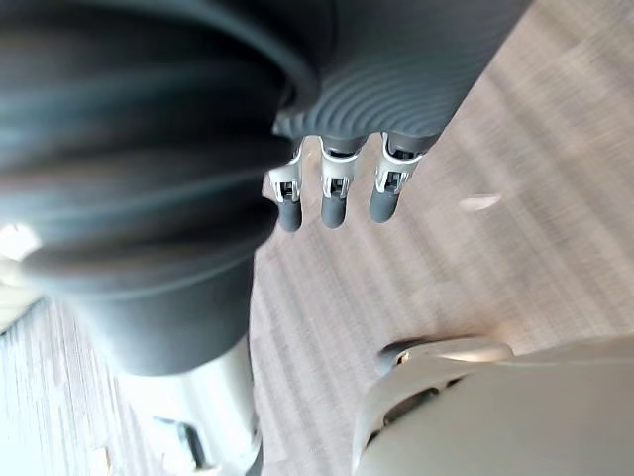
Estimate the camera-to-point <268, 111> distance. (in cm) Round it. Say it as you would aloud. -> Six centimetres
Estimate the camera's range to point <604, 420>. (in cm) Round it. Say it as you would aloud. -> Fourteen centimetres
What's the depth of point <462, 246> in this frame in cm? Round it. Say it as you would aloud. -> Fifty-six centimetres
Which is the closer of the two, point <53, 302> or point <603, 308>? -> Point <603, 308>
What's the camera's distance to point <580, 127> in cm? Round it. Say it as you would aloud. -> Forty-nine centimetres
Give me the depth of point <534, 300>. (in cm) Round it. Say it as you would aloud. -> Fifty centimetres
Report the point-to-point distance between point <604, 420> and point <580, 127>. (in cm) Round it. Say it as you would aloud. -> Fifty-five centimetres
